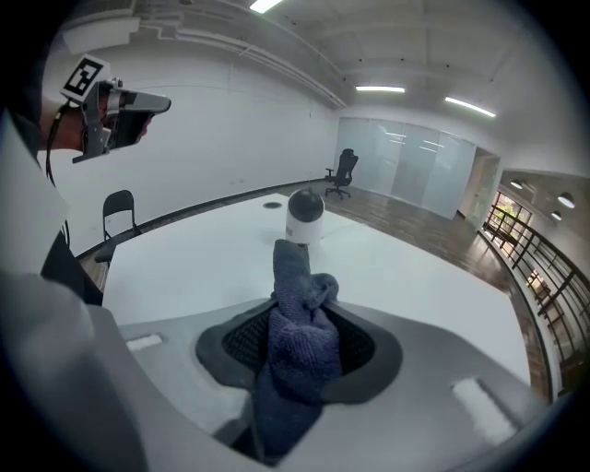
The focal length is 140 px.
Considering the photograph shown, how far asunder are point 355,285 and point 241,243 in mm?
234

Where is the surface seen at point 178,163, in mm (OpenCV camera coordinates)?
(-1923, -1117, 1672)

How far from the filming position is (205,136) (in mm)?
1779

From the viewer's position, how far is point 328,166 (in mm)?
4418

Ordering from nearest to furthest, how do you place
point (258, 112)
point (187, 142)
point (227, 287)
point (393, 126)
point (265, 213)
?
1. point (227, 287)
2. point (265, 213)
3. point (187, 142)
4. point (258, 112)
5. point (393, 126)

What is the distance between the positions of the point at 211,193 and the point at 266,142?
61.40 inches

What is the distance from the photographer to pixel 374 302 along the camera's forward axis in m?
0.177

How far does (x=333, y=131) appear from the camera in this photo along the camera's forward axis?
3.862 metres

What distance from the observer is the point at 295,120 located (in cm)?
281.7

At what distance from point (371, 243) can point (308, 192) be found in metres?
0.197

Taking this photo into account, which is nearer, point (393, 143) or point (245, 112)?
point (245, 112)

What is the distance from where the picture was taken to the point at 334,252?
0.278m

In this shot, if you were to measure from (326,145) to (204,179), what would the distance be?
363.3cm

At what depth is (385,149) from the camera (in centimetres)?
321.0

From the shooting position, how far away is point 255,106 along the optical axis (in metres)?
2.074

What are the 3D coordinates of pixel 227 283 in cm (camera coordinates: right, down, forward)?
(-11.0, 7.7, 19.4)

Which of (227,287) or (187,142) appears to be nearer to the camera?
(227,287)
